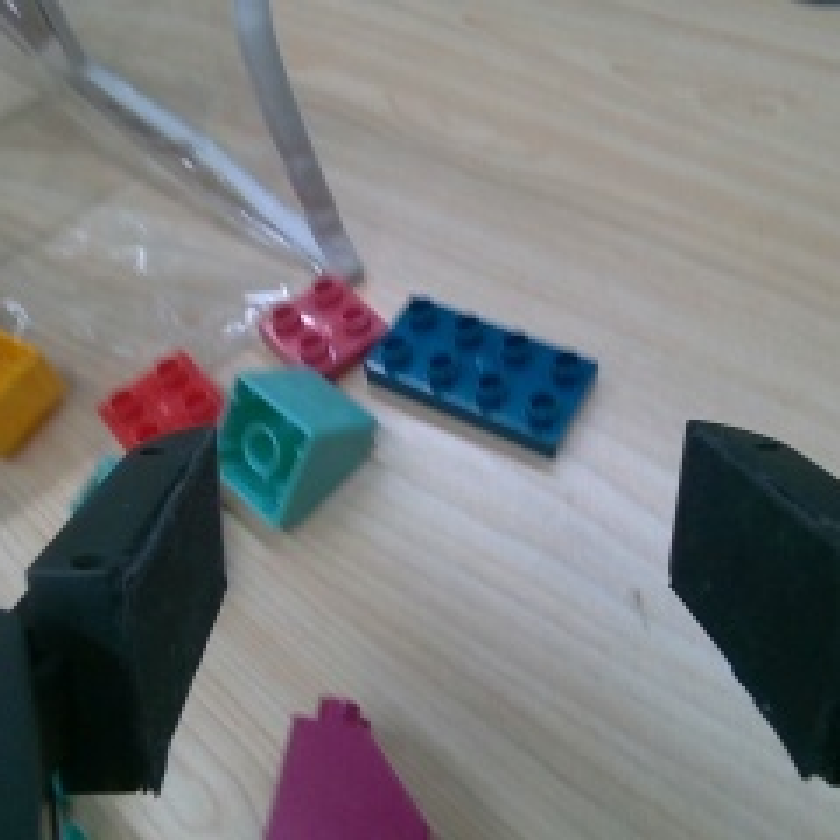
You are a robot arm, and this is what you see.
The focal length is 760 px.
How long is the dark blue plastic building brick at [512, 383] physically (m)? approximately 0.059 m
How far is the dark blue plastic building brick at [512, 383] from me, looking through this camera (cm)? approximately 22.1 cm
